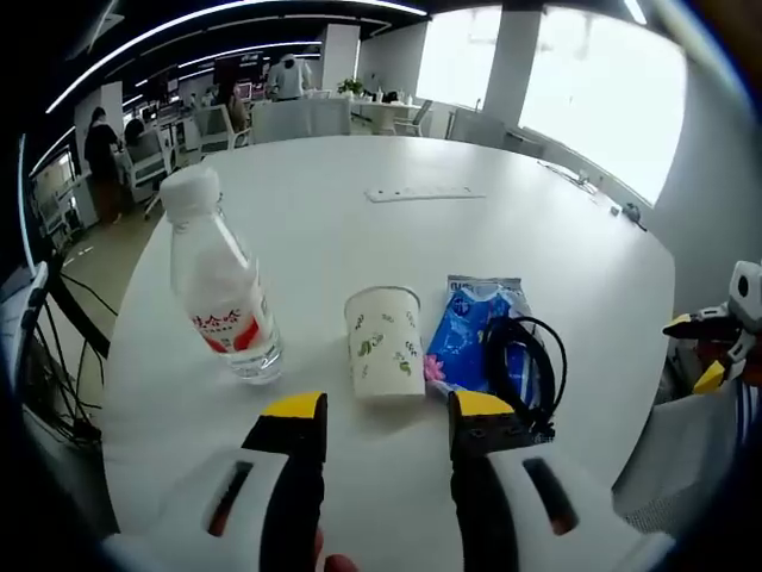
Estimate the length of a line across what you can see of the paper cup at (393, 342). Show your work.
Actual size ~ 5.3 cm
Endpoints: (347, 346), (420, 341)
Size in pixels = sqrt((420 - 347)**2 + (346 - 341)**2) = 73 px
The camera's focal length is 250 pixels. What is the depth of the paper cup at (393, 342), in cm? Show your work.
Distance = focal length * actual size / size in pixels = 250 * 5.3 / 73 = 18.2 cm
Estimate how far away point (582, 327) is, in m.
0.281
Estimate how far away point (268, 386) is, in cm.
18.8
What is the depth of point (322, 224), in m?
0.372
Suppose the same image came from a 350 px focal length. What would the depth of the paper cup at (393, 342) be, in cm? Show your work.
Distance = focal length * actual size / size in pixels = 350 * 5.3 / 73 = 25.4 cm
